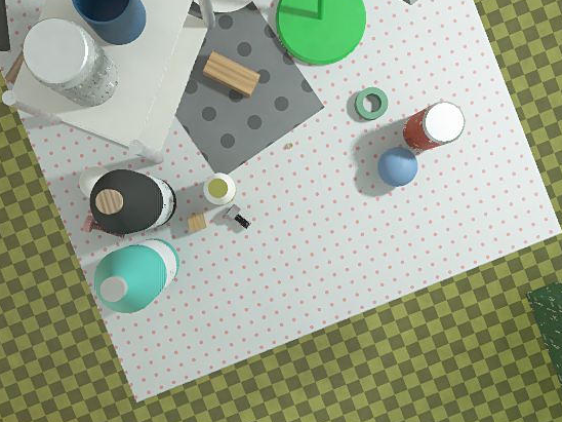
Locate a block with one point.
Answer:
(196,222)

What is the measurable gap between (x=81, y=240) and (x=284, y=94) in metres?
0.438

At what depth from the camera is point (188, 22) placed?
993 mm

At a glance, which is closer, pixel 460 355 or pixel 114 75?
pixel 114 75

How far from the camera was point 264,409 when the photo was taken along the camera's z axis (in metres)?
1.968

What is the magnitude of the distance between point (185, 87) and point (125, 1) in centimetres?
22.5

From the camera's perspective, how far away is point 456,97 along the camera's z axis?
102.7cm

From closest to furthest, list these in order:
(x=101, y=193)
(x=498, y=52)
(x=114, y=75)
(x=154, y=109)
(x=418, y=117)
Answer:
(x=101, y=193) < (x=114, y=75) < (x=418, y=117) < (x=154, y=109) < (x=498, y=52)

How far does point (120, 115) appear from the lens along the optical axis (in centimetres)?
79.6

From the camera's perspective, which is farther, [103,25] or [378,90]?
[378,90]

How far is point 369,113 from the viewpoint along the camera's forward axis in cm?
100.0

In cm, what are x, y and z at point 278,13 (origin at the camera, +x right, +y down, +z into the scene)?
(-0.5, -33.6, 99.0)

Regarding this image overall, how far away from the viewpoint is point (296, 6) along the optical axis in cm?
99.1

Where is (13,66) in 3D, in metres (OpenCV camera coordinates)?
(-0.450, -0.244, 0.954)

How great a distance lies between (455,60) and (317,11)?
0.259 metres

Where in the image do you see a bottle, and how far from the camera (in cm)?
[135,274], 73.3 cm

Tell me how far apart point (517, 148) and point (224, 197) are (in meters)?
0.530

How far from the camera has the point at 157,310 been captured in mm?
1003

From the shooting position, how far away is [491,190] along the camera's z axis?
1033 mm
